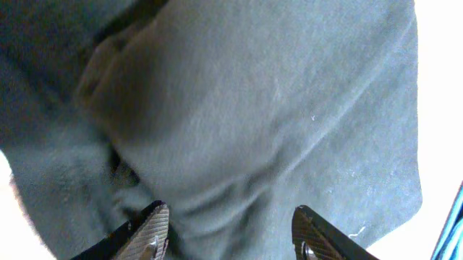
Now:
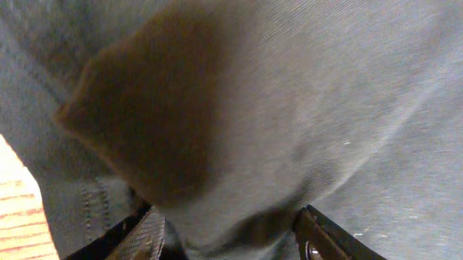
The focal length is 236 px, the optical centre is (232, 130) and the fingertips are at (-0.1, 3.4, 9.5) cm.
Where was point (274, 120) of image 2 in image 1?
[257, 97]
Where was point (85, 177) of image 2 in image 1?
[58, 150]
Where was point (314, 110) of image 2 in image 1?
[289, 88]
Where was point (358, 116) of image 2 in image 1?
[323, 95]
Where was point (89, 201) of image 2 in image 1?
[64, 176]
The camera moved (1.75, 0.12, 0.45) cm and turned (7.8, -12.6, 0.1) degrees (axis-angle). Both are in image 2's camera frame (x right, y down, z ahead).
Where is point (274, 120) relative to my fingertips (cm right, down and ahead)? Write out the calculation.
Same point in image 1: (257, 97)
Lens distortion: small
Without the rotation = (257, 97) rotated by (-7.8, 12.6, -0.1) degrees = (311, 129)
Parallax in x = 311 - 274 = 37 px
Pixels from centre = 311 - 232 = 79 px
Depth = (focal length * move right - pixels from centre * move ahead) / parallax = (236 * 1.75 - 79 * 0.45) / 37 = (413 - 35.55) / 37 = 377.45 / 37 = 10.2 cm
Right of the camera = (x - centre x) * depth / focal length = (274 - 232) * 10.2 / 236 = 1.8 cm
Down from the camera = (y - centre y) * depth / focal length = (120 - 130) * 10.2 / 236 = -0.4 cm
Offset = (right, down, depth) - fingertips = (1.8, -0.4, 10.2) - (-0.1, 3.4, 9.5) = (1.9, -3.8, 0.7) cm
Between the fingers? no
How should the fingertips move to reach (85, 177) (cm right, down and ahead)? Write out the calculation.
Same point in image 1: (58, 150)
Lens distortion: small
Without the rotation = (58, 150) rotated by (-7.8, 12.6, -0.1) degrees = (126, 179)
Parallax in x = 126 - 85 = 41 px
Pixels from centre = 126 - 232 = -106 px
Depth = (focal length * move right - pixels from centre * move ahead) / parallax = (236 * 1.75 - (-106) * 0.45) / 41 = (413 - (-47.7)) / 41 = 460.7 / 41 = 11.2 cm
Right of the camera = (x - centre x) * depth / focal length = (85 - 232) * 11.2 / 236 = -7.0 cm
Down from the camera = (y - centre y) * depth / focal length = (177 - 130) * 11.2 / 236 = 2.2 cm
Offset = (right, down, depth) - fingertips = (-7.0, 2.2, 11.2) - (-0.1, 3.4, 9.5) = (-6.9, -1.2, 1.7) cm
Between the fingers? no
